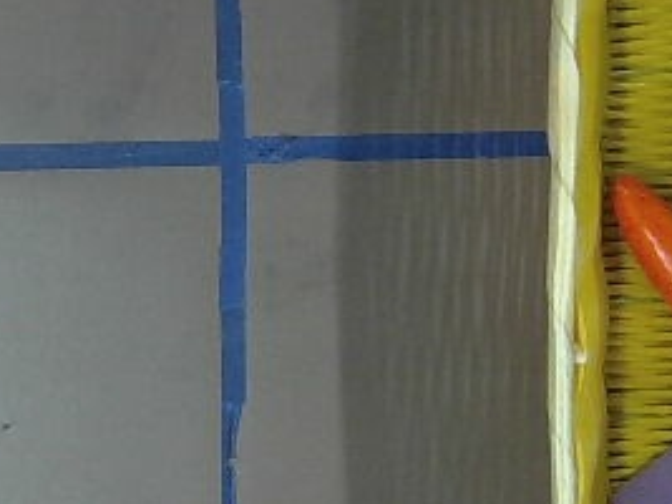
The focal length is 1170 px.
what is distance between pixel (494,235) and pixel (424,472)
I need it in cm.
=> 10.0 cm
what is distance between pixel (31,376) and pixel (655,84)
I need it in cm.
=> 26.2 cm
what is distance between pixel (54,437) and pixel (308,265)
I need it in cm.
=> 12.3 cm
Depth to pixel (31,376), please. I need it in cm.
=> 45.3 cm
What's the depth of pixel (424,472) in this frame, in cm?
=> 48.0 cm
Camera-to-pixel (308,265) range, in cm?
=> 45.8 cm
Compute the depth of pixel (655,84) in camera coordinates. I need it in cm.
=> 45.0 cm
